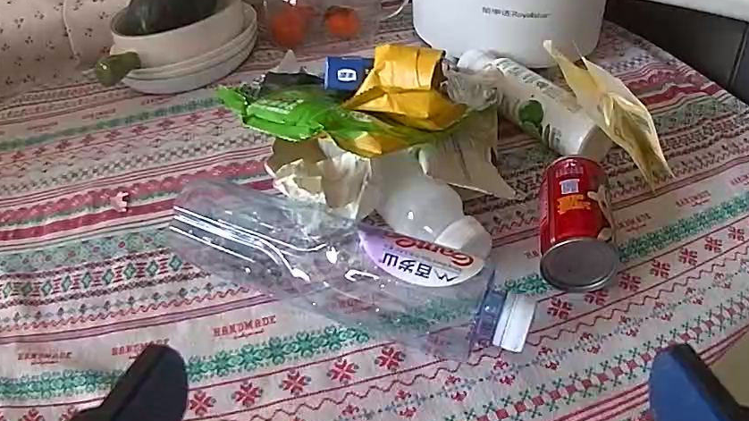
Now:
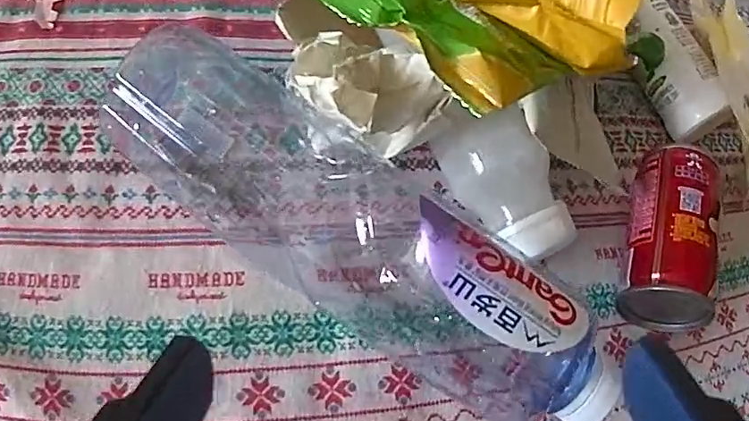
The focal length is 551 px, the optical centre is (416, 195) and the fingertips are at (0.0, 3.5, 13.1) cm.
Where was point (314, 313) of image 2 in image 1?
[324, 329]
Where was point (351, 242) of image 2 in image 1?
[344, 285]
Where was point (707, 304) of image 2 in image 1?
[615, 252]
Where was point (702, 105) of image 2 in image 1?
[579, 132]
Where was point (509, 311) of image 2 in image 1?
[422, 265]
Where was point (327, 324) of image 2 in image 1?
[334, 334]
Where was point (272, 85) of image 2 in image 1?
[275, 208]
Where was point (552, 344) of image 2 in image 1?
[457, 278]
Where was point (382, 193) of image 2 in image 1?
[353, 248]
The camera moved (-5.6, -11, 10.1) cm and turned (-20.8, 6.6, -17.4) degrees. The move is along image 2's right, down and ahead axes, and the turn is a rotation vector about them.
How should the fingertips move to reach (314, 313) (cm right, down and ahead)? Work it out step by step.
Match in image 1: (324, 329)
Lens distortion: small
Without the rotation = (324, 329) rotated by (20.8, -6.6, 17.4) degrees = (253, 86)
Parallax in y = 86 - 313 = -227 px
Pixels from centre = 86 - 195 = -109 px
Depth = (focal length * move down - pixels from centre * move ahead) / parallax = (551 * (-11) - (-109) * 10.1) / (-227) = (-6061 - (-1100.9)) / (-227) = -4960.1 / (-227) = 21.9 cm
Right of the camera: about -4.2 cm
Down from the camera: about 4.8 cm
From the fingertips = (right, down, depth) - fingertips = (-4.2, 4.8, 21.9) - (0.0, 3.5, 13.1) = (-4.2, 1.3, 8.8) cm
Between the fingers? no
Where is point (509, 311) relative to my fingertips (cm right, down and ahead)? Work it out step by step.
Match in image 1: (422, 265)
Lens distortion: small
Without the rotation = (422, 265) rotated by (20.8, -6.6, 17.4) degrees = (367, 53)
Parallax in y = 53 - 311 = -258 px
Pixels from centre = 53 - 195 = -142 px
Depth = (focal length * move down - pixels from centre * move ahead) / parallax = (551 * (-11) - (-142) * 10.1) / (-258) = (-6061 - (-1434.2)) / (-258) = -4626.8 / (-258) = 17.9 cm
Right of the camera: about 3.1 cm
Down from the camera: about 3.9 cm
From the fingertips = (right, down, depth) - fingertips = (3.1, 3.9, 17.9) - (0.0, 3.5, 13.1) = (3.1, 0.4, 4.8) cm
Between the fingers? no
